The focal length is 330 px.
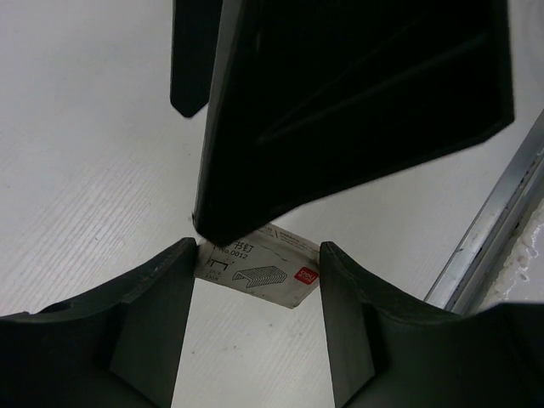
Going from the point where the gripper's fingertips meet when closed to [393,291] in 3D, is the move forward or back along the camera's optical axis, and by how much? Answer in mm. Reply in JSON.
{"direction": "back", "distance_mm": 60}

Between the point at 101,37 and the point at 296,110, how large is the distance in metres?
0.28

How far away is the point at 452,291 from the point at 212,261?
0.27 metres

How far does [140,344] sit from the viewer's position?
0.09 meters

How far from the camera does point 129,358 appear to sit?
0.08 m

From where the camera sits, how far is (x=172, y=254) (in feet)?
0.40

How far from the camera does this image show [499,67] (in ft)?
0.20

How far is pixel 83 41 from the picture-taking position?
0.28 m

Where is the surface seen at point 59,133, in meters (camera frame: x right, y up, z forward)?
(-0.171, 0.062, 0.269)

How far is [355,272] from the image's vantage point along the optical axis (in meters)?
0.10

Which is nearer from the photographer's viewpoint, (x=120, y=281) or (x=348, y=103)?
(x=348, y=103)

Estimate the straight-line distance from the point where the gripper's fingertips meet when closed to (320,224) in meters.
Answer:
0.15

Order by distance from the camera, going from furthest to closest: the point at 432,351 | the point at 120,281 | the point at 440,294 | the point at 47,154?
the point at 440,294, the point at 47,154, the point at 120,281, the point at 432,351

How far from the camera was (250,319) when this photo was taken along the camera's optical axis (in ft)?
0.93

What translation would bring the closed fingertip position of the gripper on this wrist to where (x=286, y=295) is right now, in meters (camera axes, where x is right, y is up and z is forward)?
(0.014, -0.022, 0.003)

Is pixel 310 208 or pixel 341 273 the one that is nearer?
pixel 341 273

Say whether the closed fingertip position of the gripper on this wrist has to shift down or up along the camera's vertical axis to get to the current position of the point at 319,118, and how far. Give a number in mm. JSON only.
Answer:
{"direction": "up", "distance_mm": 36}

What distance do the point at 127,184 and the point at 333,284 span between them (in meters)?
0.22

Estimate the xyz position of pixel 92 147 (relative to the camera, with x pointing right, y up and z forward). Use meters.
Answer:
(-0.146, 0.051, 0.272)

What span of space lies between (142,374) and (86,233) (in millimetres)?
217

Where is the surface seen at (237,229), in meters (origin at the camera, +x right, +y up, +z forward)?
(-0.008, -0.005, 0.088)

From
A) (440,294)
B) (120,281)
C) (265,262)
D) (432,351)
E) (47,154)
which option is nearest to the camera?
(432,351)

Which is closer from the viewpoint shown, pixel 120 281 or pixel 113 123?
pixel 120 281

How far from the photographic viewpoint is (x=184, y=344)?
275 mm

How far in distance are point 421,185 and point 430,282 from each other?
0.300 ft

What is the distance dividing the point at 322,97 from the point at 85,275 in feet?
0.87

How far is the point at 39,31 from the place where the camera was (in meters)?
0.27
